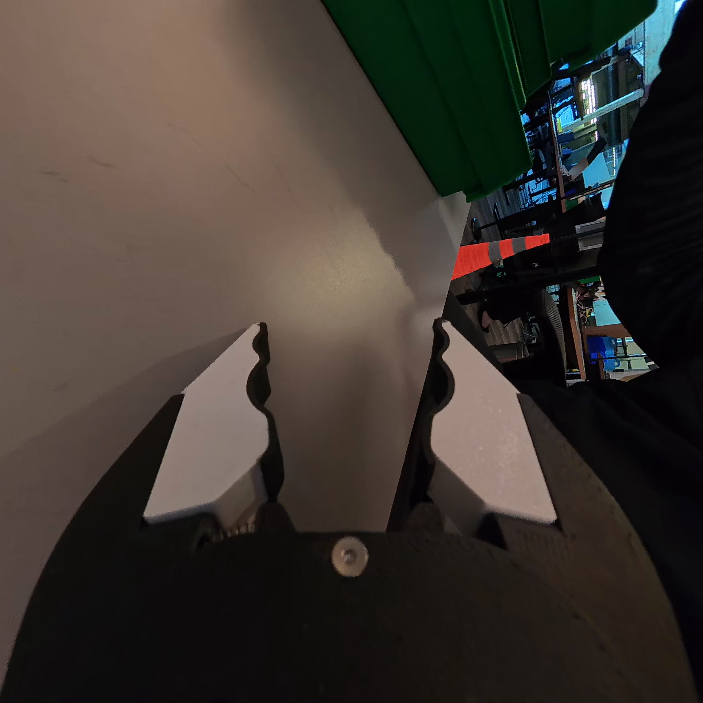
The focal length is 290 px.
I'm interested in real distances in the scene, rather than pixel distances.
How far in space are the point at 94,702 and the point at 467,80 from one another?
38.1cm

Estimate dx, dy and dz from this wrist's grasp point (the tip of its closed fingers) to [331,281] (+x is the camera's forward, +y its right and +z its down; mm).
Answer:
(50, -14, -33)

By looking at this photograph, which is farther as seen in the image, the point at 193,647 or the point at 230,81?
the point at 230,81

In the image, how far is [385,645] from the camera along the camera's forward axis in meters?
0.040

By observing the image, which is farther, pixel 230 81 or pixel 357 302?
pixel 357 302

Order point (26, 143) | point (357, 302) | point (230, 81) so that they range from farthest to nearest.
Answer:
1. point (357, 302)
2. point (230, 81)
3. point (26, 143)

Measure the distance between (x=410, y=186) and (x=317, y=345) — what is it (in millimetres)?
236

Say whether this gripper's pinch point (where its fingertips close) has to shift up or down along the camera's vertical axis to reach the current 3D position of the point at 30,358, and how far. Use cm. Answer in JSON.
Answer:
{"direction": "down", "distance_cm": 1.8}

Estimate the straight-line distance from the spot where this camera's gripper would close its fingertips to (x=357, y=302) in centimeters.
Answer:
7.3

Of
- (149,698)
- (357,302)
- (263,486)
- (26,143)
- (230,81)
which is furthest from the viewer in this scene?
(357,302)

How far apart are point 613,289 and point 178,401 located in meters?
0.542

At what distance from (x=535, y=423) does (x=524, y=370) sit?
1.697ft

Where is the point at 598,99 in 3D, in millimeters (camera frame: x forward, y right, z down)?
(4672, 3912, -3993)

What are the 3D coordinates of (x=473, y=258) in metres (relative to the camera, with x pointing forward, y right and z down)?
(1.680, 0.695, -0.531)

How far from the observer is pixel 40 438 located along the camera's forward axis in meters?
0.089

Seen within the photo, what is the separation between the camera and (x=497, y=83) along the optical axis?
0.839 feet

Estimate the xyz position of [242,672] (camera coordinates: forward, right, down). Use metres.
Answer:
(0.038, -0.014, 0.041)

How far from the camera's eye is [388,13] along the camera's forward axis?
22.8cm

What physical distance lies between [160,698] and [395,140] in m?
0.376

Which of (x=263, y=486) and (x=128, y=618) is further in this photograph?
(x=263, y=486)

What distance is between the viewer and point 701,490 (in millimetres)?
247

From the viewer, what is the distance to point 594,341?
12.520 feet

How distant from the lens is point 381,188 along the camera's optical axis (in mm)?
270

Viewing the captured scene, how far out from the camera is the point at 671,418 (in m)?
0.294

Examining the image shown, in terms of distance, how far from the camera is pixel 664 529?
241 millimetres

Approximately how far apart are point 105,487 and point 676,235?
0.539 m

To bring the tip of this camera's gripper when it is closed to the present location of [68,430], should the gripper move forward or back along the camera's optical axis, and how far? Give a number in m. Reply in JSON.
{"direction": "back", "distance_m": 0.057}
